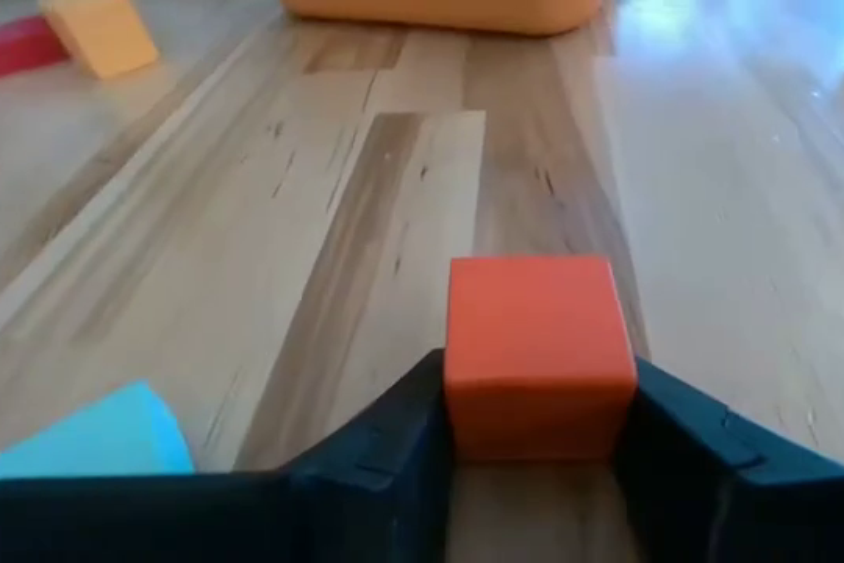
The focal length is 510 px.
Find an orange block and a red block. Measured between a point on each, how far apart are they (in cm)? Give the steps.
Orange block: at (541, 372), depth ≈ 8.2 cm
Red block: at (19, 46), depth ≈ 24.3 cm
Gap in the image plane ≈ 26.7 cm
Depth gap = 24.3 − 8.2 = 16.1 cm
Distance = √(gap in the image plane² + depth gap²) = √(26.7² + 16.1²) = 31.2 cm
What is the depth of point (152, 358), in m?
0.12
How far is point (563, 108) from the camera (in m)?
0.19
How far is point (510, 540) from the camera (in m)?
0.09
